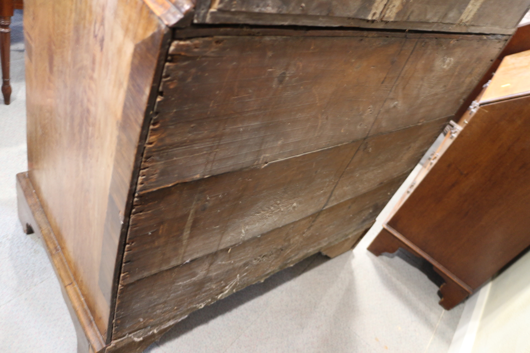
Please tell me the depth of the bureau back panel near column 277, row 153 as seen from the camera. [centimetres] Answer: 98.8
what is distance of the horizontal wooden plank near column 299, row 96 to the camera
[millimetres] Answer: 898
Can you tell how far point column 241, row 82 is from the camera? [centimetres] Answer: 78.6
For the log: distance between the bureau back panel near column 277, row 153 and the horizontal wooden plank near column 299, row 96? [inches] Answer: 5.7
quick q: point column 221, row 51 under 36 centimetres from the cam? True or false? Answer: False.
